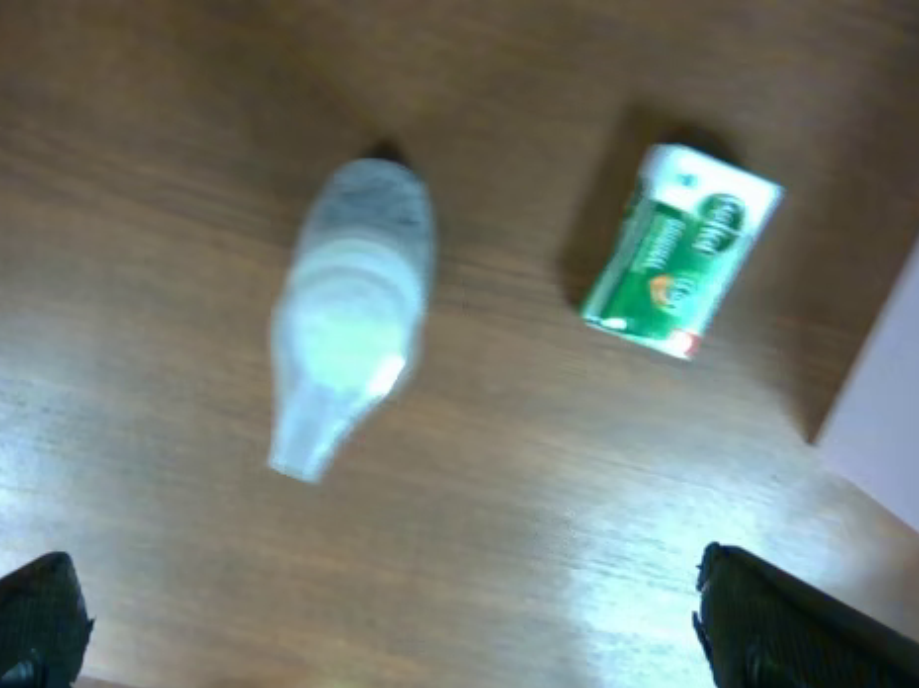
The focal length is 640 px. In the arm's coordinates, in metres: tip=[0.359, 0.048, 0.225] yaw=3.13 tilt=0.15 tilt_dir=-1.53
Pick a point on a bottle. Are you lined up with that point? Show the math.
Bottle: pixel (350, 307)
Spot straight below the gripper: (402, 282)
Error right in the picture ~ -0.012 m
Error up in the picture ~ 0.024 m, ignoring height (the point only appears below the landing spot because of the viewpoint)
Picture right, in the arm's axes = (cos(yaw), sin(yaw)) = (cos(3.13), sin(3.13)) = (-1.000, 0.012)
Picture up, in the arm's axes = (-sin(yaw), cos(yaw)) = (-0.012, -1.000)
Move = error right * picture right + error up * picture up = -0.012 * (-1.000, 0.012) + 0.024 * (-0.012, -1.000) = (0.012, -0.024) m
New position = tip + move = (0.359, 0.048) + (0.012, -0.024) = (0.371, 0.024) m
Distance to move = sqrt(0.012**2 + (-0.024)**2) = 0.027 m
Lined up (within 0.02 m)? 0.027 >= 0.02, so no
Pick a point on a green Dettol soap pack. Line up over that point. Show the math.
Green Dettol soap pack: pixel (702, 204)
Spot straight below the gripper: (402, 282)
Error right in the picture ~ 0.133 m
Error up in the picture ~ 0.043 m
Picture right, in the arm's axes = (cos(yaw), sin(yaw)) = (cos(3.13), sin(3.13)) = (-1.000, 0.012)
Picture up, in the arm's axes = (-sin(yaw), cos(yaw)) = (-0.012, -1.000)
Move = error right * picture right + error up * picture up = 0.133 * (-1.000, 0.012) + 0.043 * (-0.012, -1.000) = (-0.134, -0.041) m
New position = tip + move = (0.359, 0.048) + (-0.134, -0.041) = (0.225, 0.007) m
Distance to move = sqrt((-0.134)**2 + (-0.041)**2) = 0.140 m
Lined up to begin with (within 0.02 m)? 0.140 >= 0.02, so no
